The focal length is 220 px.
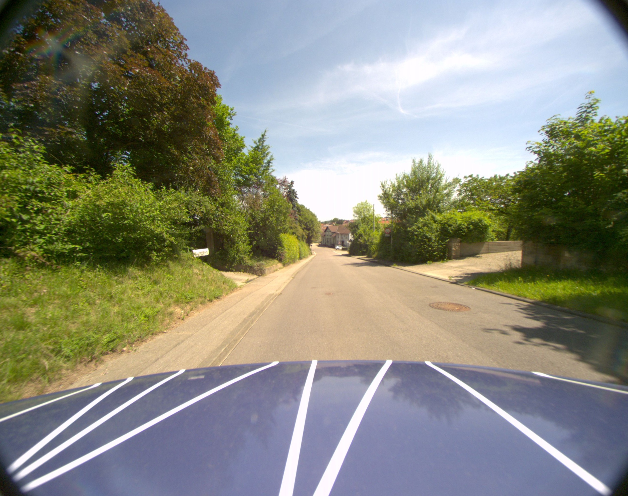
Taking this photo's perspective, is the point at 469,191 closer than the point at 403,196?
No

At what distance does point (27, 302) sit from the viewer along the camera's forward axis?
302 cm

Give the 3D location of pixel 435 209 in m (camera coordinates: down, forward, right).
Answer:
(-3.10, 16.84, 9.15)

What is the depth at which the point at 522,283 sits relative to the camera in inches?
243

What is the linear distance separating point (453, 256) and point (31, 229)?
16935 mm

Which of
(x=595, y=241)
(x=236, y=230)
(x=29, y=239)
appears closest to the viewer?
(x=29, y=239)

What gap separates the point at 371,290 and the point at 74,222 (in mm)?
7811

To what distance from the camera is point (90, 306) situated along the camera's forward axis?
3.60m

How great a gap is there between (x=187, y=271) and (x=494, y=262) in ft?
47.5

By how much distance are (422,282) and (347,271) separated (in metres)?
5.98

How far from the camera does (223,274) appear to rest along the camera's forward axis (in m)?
11.2

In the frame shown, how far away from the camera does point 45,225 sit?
3.55m

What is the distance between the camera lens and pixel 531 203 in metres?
7.66

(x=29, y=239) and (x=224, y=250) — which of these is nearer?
(x=29, y=239)

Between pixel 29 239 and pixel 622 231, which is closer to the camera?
pixel 29 239

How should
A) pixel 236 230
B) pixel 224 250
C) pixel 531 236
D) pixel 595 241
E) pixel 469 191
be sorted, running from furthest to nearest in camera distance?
pixel 469 191 > pixel 224 250 > pixel 236 230 > pixel 531 236 > pixel 595 241

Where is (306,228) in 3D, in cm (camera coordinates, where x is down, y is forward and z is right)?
(-566, 5756, -236)

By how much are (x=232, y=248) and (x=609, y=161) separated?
14.0m

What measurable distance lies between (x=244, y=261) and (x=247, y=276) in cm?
83

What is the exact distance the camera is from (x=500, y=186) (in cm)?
1694

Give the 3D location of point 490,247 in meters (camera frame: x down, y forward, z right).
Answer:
(-0.22, 14.10, 11.22)

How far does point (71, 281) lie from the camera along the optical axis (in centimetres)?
380

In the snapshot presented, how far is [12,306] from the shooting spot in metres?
2.86
